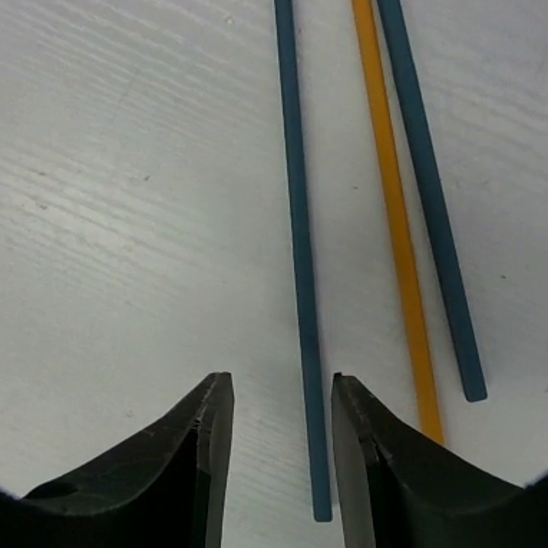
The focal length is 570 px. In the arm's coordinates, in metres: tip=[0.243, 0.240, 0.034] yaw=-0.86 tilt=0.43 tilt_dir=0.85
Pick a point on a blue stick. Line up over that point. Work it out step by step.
Blue stick: at (304, 277)
Going straight down, the gripper lands at: (286, 335)
Error right in the image ≈ 0.006 m
Error up in the image ≈ 0.020 m
Image right, in the arm's axes = (cos(yaw), sin(yaw)) = (cos(-0.86), sin(-0.86)) = (0.652, -0.758)
Image up, in the arm's axes = (-sin(yaw), cos(yaw)) = (0.758, 0.652)
Move = error right × image right + error up × image up = 0.006 × (0.652, -0.758) + 0.020 × (0.758, 0.652) = (0.019, 0.008) m
New position = tip + move = (0.243, 0.240) + (0.019, 0.008) = (0.262, 0.248) m
Distance to move = √(0.019² + 0.008²) = 0.021 m
Lined up already (within 0.02 m)? 0.021 ≥ 0.02, so no
